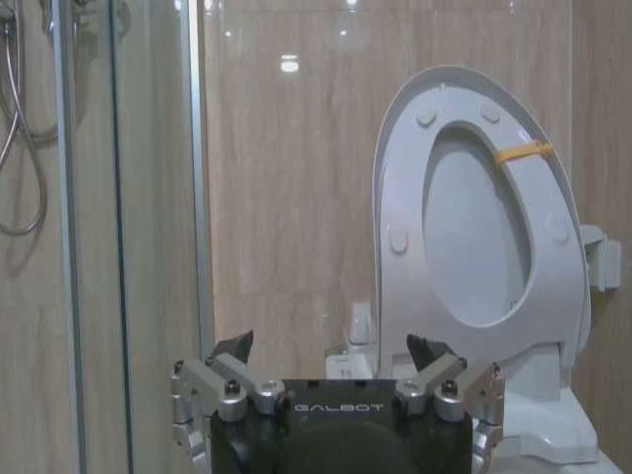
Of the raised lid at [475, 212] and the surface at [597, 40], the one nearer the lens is the raised lid at [475, 212].
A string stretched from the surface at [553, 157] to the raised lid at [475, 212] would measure 161 mm.
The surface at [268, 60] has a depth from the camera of 918 mm.
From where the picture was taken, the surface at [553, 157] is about 629 mm away.
